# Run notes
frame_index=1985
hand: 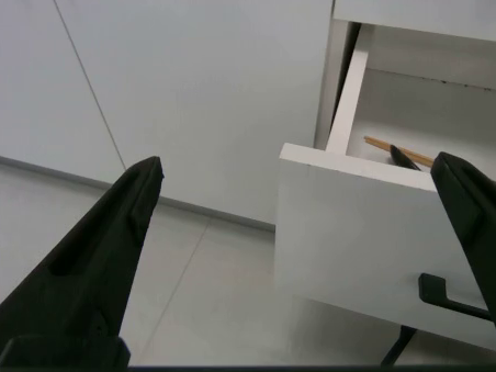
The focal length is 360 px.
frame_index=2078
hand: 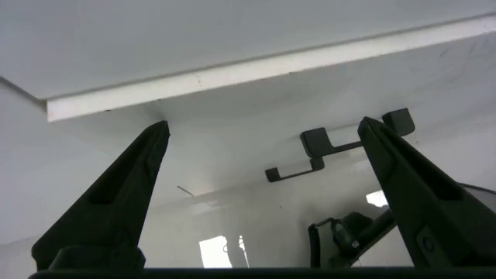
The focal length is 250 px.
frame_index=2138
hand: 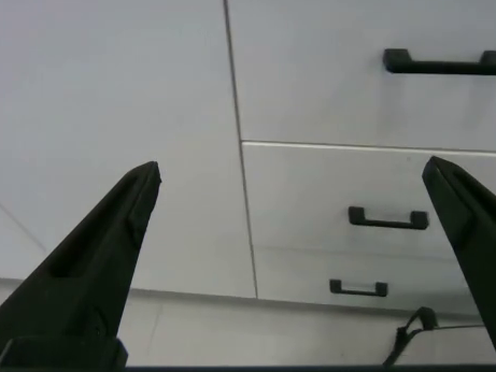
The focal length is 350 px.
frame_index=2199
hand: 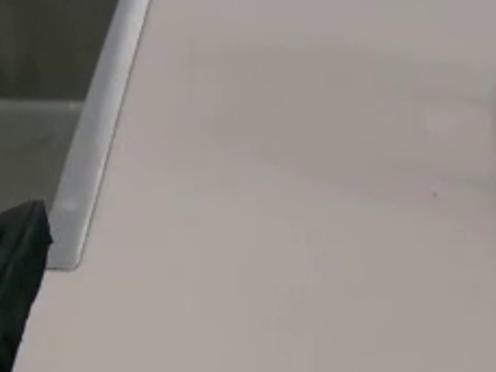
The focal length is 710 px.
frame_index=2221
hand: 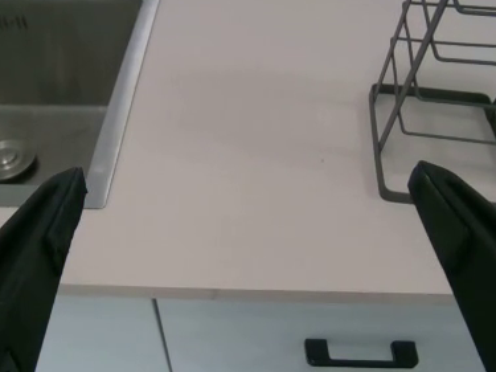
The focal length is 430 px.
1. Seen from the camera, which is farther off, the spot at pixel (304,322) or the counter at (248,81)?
The counter at (248,81).
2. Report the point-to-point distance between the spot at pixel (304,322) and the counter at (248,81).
24.5 cm.
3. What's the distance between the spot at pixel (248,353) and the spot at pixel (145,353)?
9.9 cm.
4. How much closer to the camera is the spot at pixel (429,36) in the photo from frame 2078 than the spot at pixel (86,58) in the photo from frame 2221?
49.0 cm.
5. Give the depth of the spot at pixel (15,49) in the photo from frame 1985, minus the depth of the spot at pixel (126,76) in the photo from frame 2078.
47.1 cm.
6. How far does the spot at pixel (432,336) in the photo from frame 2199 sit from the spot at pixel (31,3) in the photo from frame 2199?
48.2 cm.
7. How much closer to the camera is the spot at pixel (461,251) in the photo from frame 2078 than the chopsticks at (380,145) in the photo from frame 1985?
42.9 cm.
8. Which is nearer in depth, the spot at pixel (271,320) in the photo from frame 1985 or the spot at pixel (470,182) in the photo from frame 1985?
The spot at pixel (470,182) in the photo from frame 1985.
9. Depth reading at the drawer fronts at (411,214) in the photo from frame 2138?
43.3 cm.
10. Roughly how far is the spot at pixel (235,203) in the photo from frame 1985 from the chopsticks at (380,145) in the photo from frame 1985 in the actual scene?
29.9 cm.
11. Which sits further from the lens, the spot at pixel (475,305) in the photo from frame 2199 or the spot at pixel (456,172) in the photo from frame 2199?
The spot at pixel (456,172) in the photo from frame 2199.
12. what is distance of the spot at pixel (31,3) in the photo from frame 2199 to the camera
63.9 cm.
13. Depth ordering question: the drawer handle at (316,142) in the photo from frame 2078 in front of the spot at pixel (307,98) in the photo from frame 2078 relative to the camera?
No.
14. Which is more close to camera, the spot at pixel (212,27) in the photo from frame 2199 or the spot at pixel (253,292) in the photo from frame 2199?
The spot at pixel (253,292) in the photo from frame 2199.
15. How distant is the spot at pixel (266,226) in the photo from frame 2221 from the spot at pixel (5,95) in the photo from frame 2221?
52.8 cm.
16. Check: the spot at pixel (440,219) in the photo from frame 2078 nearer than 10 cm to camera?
Yes.
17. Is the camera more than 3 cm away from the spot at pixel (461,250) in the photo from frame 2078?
Yes.
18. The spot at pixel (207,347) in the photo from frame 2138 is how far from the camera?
70.6 cm.
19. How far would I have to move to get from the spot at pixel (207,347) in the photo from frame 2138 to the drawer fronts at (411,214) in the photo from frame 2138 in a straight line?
49.3 cm.
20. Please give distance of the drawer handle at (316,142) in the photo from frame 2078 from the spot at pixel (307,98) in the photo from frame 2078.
6.8 cm.
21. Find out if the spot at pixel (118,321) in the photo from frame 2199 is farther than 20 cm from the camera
Yes.
